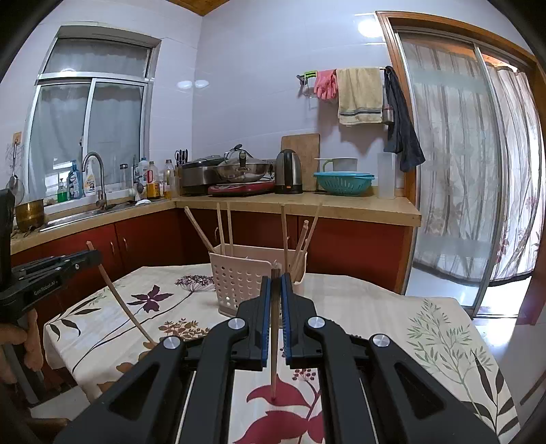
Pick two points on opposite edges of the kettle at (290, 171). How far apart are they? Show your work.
Real span ≈ 13.2 cm
Edges: (275, 171), (301, 171)
Span in the image = 301 - 275 = 26 px
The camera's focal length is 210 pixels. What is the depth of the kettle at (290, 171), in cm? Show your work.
Depth = focal length × real span / span in the image = 210 × 13.2 / 26 = 106.6 cm
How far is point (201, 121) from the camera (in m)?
1.60
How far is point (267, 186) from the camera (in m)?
1.08
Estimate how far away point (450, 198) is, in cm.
97.3
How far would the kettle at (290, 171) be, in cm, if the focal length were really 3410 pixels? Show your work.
Depth = focal length × real span / span in the image = 3410 × 13.2 / 26 = 1731.2 cm
